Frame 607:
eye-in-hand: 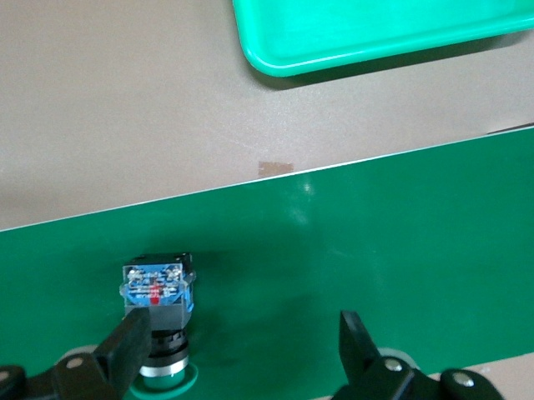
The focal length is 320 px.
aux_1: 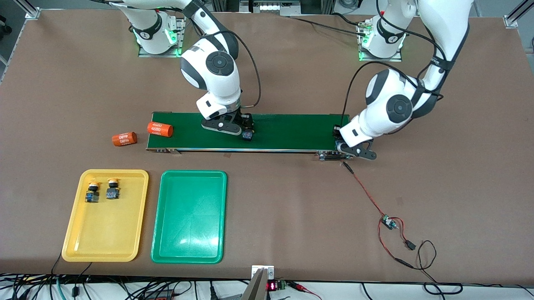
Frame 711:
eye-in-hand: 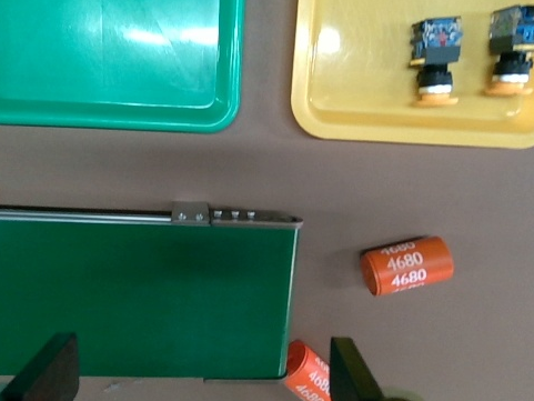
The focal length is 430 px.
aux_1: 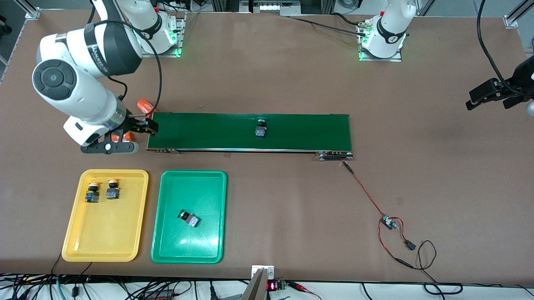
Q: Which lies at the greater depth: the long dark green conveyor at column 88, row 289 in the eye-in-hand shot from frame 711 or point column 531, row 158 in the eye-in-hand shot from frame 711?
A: Point column 531, row 158 in the eye-in-hand shot from frame 711 is further.
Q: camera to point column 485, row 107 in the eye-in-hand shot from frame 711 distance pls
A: I'd say 44.7 centimetres.
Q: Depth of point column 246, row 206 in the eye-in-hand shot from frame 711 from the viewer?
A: I'd estimate 43.9 centimetres.
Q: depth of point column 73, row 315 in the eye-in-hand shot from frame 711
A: Maybe 36.8 centimetres.
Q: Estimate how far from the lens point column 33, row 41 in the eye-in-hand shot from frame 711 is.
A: The camera is 37.1 centimetres from point column 33, row 41 in the eye-in-hand shot from frame 711.
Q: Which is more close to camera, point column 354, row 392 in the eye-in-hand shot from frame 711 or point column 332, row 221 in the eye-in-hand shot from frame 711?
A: I'd say point column 354, row 392 in the eye-in-hand shot from frame 711.
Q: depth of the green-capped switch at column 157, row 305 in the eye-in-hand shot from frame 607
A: I'd estimate 17.6 centimetres.
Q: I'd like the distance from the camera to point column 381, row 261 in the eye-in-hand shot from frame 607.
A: 20.8 centimetres.
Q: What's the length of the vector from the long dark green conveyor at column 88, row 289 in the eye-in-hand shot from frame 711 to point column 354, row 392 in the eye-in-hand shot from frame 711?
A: I'd say 30.5 centimetres.
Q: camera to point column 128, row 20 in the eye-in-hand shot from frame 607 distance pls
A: Approximately 26.2 centimetres.
